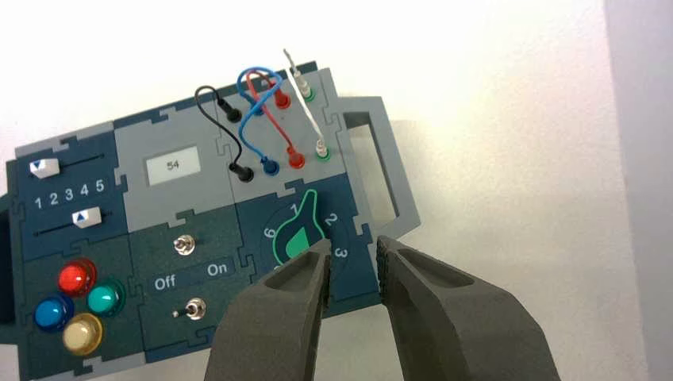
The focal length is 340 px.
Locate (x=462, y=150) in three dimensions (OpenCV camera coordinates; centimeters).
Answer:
(13.8, -4.5, 36.4)

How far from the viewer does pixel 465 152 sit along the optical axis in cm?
36.3

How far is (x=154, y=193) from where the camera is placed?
294 mm

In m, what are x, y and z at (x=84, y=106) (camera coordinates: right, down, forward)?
(-0.311, -0.106, 0.416)

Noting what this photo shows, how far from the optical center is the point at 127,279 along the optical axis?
28.3 cm

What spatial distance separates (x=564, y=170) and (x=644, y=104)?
104mm

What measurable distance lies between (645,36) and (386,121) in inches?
11.97

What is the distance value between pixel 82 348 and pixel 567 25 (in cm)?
57.3

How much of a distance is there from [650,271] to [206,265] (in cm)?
41.7

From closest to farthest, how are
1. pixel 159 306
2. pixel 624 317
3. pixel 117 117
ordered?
1. pixel 159 306
2. pixel 624 317
3. pixel 117 117

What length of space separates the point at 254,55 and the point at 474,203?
30.5 cm

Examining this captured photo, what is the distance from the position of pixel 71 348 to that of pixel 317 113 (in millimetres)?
277

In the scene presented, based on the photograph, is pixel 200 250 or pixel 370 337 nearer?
pixel 200 250

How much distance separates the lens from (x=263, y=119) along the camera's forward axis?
0.973 feet

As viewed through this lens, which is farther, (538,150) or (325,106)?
(538,150)

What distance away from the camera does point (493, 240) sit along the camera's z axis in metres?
0.345

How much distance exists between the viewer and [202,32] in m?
0.418

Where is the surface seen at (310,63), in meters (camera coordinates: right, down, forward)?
(-0.021, -0.115, 0.303)

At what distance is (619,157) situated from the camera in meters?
0.347

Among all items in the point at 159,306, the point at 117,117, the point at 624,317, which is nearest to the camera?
the point at 159,306

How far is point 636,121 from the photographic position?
0.346m

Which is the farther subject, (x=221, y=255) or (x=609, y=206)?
(x=609, y=206)

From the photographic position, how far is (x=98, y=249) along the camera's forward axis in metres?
0.289
